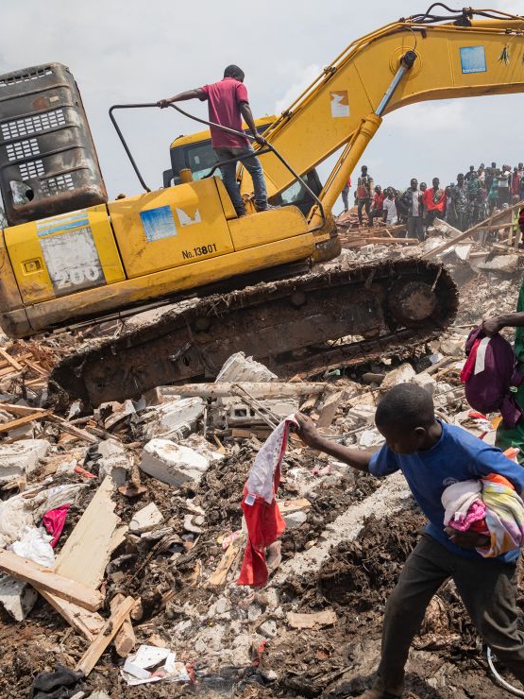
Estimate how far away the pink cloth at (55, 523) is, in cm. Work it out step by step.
Endpoints: (64, 504), (53, 548)
True size ~ 37.3 cm
Apparent size = sqrt((64 - 53)**2 + (548 - 504)**2) = 45 px
Focal length ~ 580 px
Depth = focal length * true size / apparent size = 580 * 37.3 / 45 = 480.8 cm
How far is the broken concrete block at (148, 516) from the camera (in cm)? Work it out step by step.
Endpoints: (129, 531), (161, 512)
True size ~ 29.5 cm
Apparent size = sqrt((161 - 129)**2 + (531 - 512)**2) = 37 px
Depth = focal length * true size / apparent size = 580 * 29.5 / 37 = 462.4 cm
